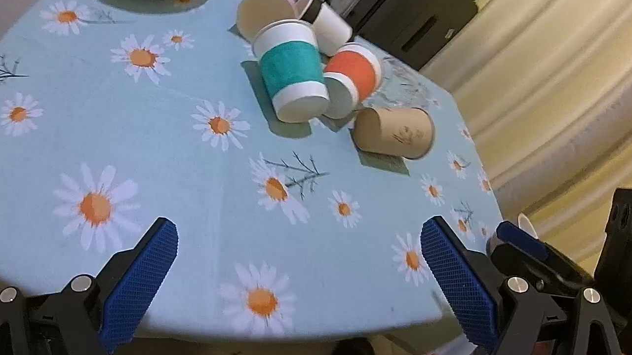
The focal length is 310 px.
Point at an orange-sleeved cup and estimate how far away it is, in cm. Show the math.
Location: (353, 72)
Edges: (328, 62), (364, 99)
Apparent size = √((364 - 328)² + (99 - 62)²) = 52 px
Real size ≈ 6.1 cm
Distance = focal length × real size / apparent size = 310 × 6.1 / 52 = 36.4 cm
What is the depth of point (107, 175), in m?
0.19
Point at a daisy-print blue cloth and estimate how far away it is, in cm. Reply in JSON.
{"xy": [114, 112], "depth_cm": 21.6}
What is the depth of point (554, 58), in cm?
81.7
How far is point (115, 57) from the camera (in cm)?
24.4
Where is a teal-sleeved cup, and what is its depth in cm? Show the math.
Location: (284, 47)
Edges: (276, 21), (309, 119)
Apparent size = √((309 - 276)² + (119 - 21)²) = 103 px
Real size ≈ 10.8 cm
Distance = focal length × real size / apparent size = 310 × 10.8 / 103 = 32.5 cm
